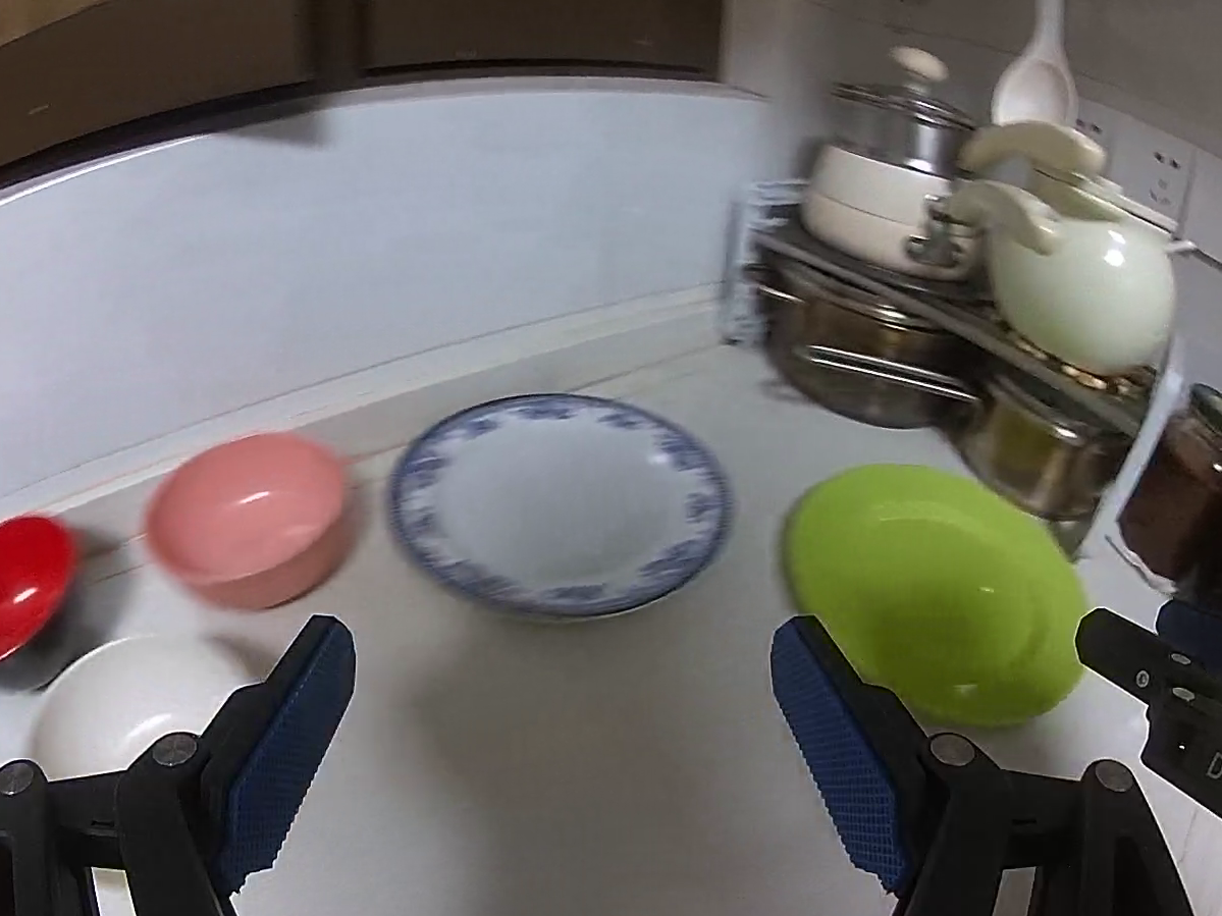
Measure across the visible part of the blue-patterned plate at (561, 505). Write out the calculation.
Physical size ≈ 21.5 cm
Edge pixels: (389, 506), (730, 506)
Size in pixels = 730 - 389 = 341 px
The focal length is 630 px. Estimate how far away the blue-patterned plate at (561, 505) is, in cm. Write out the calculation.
Depth = focal length · physical size / size in pixels = 630 · 21.5 / 341 = 39.7 cm
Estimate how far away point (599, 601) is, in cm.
32.9
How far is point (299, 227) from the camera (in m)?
0.34
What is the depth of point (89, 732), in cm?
21.4
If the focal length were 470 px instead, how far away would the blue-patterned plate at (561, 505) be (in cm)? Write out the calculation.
Depth = focal length · physical size / size in pixels = 470 · 21.5 / 341 = 29.6 cm
